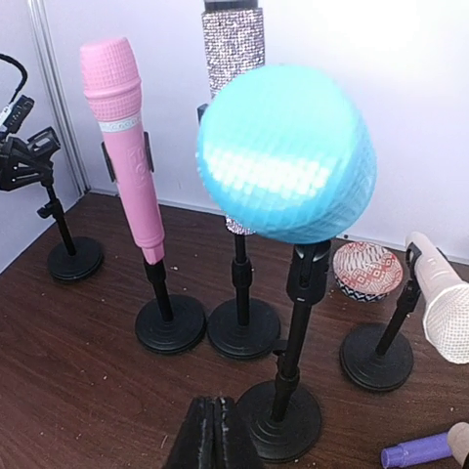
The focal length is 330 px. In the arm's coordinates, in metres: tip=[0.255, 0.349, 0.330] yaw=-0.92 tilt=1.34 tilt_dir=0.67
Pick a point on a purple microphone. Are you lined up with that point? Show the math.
Purple microphone: pixel (432, 448)
Going straight down, the gripper lands: below the picture
Offset right in the picture ~ 0.231 m
Offset up in the picture ~ 0.020 m
Picture right, in the arm's axes = (cos(yaw), sin(yaw)) = (cos(-0.92), sin(-0.92)) = (0.606, -0.796)
Picture up, in the arm's axes = (-sin(yaw), cos(yaw)) = (0.796, 0.606)
Move = offset right * picture right + offset up * picture up = 0.231 * (0.606, -0.796) + 0.020 * (0.796, 0.606) = (0.156, -0.172) m
Target = tip + move = (0.255, 0.349) + (0.156, -0.172) = (0.411, 0.177) m
Distance to move = sqrt(0.156**2 + (-0.172)**2) = 0.232 m
Lined up (within 0.02 m)? 0.232 >= 0.02, so no
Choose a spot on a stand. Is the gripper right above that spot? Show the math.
Stand: pixel (171, 321)
Going straight down, the gripper lands: below the picture
Offset right in the picture ~ -0.088 m
Offset up in the picture ~ 0.262 m
Picture right, in the arm's axes = (cos(yaw), sin(yaw)) = (cos(-0.92), sin(-0.92)) = (0.606, -0.796)
Picture up, in the arm's axes = (-sin(yaw), cos(yaw)) = (0.796, 0.606)
Move = offset right * picture right + offset up * picture up = -0.088 * (0.606, -0.796) + 0.262 * (0.796, 0.606) = (0.155, 0.229) m
Target = tip + move = (0.255, 0.349) + (0.155, 0.229) = (0.410, 0.578) m
Distance to move = sqrt(0.155**2 + 0.229**2) = 0.277 m
Lined up (within 0.02 m)? 0.277 >= 0.02, so no
